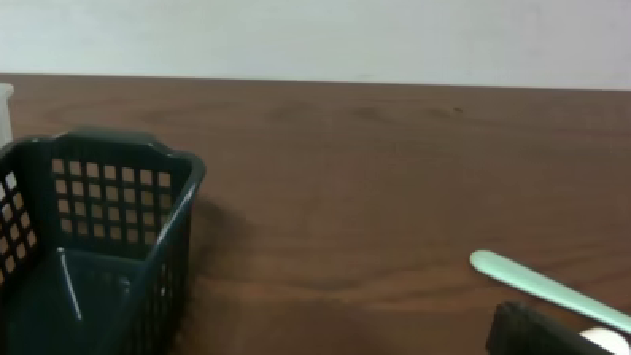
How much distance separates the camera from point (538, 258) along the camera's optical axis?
15.25 inches

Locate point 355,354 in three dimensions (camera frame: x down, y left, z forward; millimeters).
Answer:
(99, -21, 302)

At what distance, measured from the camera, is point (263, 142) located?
19.31 inches

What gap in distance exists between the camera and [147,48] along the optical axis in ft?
1.863

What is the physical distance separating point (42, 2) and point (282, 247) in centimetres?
40.2

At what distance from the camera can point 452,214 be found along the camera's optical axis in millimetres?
421

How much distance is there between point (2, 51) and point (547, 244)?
591mm

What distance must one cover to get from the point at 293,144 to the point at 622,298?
0.274m

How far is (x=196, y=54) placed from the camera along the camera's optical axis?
0.578 meters

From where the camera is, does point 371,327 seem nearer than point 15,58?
Yes

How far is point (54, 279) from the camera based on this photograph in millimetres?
317

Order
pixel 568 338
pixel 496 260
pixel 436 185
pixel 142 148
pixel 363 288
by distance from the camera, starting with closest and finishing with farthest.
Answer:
pixel 568 338 → pixel 142 148 → pixel 363 288 → pixel 496 260 → pixel 436 185

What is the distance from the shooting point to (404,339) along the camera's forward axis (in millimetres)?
315

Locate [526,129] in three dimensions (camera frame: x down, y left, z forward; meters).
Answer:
(-0.050, -0.210, 0.553)

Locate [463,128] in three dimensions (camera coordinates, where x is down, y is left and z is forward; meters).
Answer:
(-0.051, -0.147, 0.546)

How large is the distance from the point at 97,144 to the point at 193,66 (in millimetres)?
313

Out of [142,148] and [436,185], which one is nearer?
[142,148]

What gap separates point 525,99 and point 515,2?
110 millimetres

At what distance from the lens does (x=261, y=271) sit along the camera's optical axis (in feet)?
1.141

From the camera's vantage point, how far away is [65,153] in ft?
0.985

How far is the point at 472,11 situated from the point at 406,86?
107mm

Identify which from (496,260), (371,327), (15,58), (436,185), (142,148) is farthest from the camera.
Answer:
(15,58)

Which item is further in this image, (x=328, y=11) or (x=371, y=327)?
(x=328, y=11)
